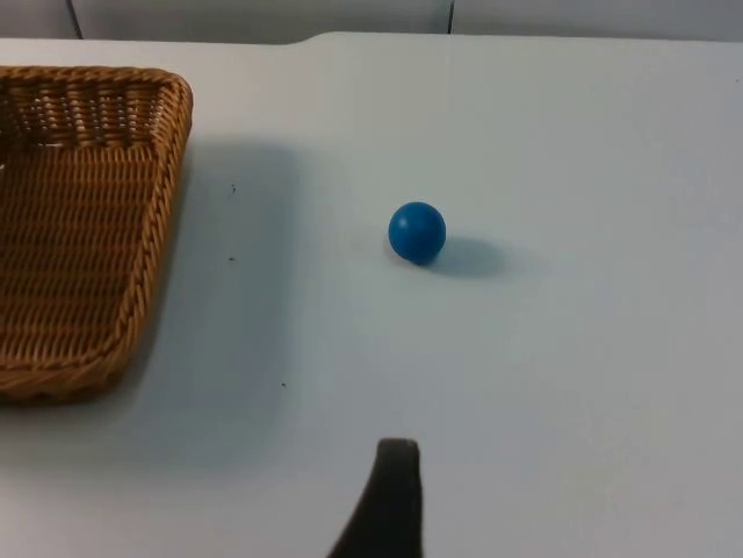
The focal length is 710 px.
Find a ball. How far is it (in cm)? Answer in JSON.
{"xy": [417, 230], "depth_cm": 50.2}
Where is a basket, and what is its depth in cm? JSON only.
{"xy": [70, 233], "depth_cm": 53.4}
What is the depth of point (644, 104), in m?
0.677
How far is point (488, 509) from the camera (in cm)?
40.7
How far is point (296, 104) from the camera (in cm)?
66.6
